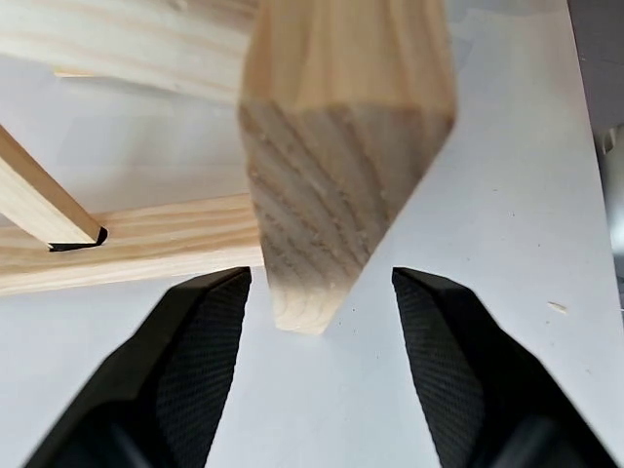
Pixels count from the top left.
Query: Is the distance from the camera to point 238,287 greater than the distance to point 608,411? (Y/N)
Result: N.
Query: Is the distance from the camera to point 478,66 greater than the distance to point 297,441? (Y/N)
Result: Y.
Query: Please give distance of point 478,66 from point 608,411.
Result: Approximately 246 mm.
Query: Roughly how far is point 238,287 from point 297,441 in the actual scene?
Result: Approximately 90 mm.
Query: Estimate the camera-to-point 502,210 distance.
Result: Approximately 183 mm.
